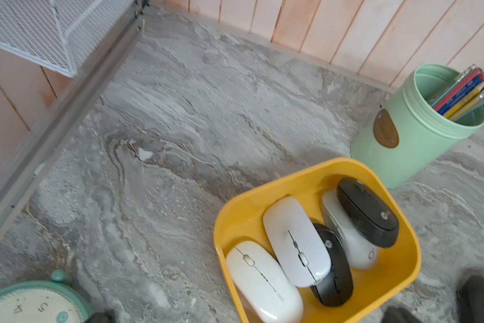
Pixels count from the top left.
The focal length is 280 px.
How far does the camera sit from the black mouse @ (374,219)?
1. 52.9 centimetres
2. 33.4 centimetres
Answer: 2
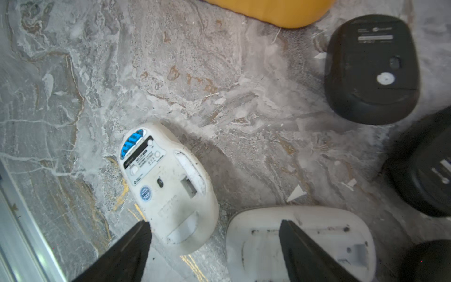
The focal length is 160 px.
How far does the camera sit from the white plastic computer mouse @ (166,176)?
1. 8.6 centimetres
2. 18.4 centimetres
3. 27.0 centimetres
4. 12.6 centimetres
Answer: 4
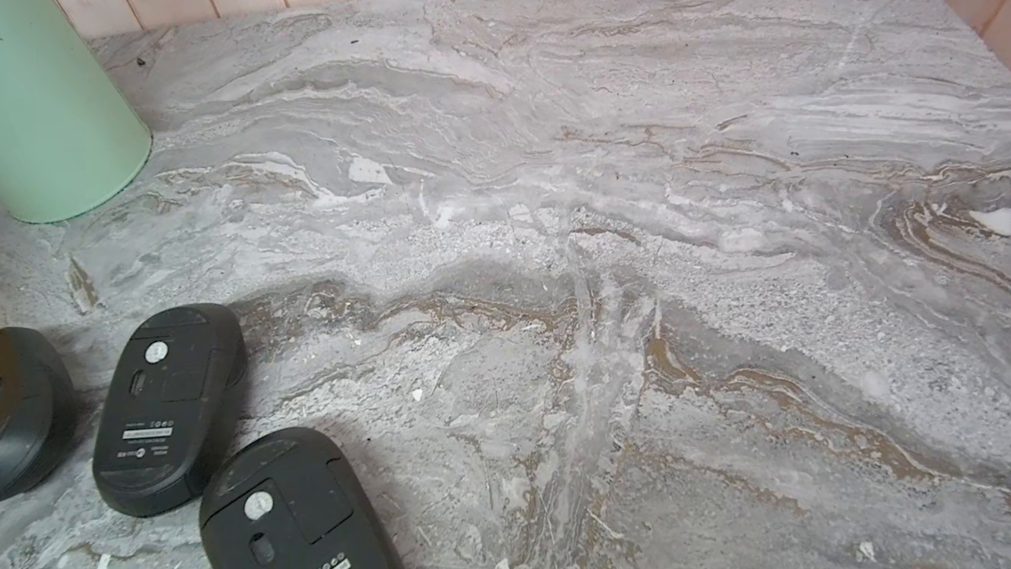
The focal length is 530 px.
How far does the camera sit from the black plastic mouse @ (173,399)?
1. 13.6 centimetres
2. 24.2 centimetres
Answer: 2
